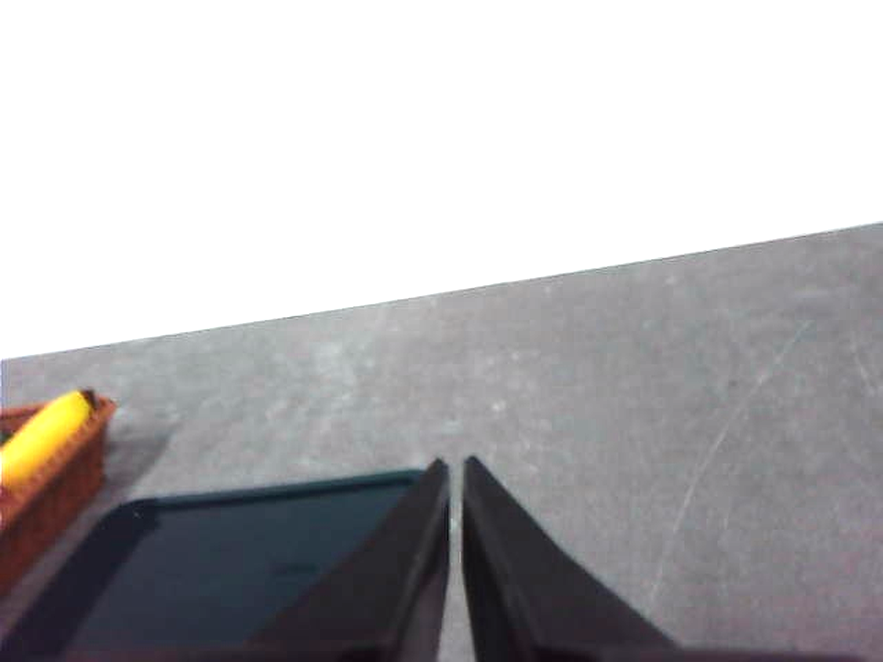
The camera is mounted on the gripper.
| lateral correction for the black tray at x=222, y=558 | Left by 6.1 in. |
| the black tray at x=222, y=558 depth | 16.6 in. |
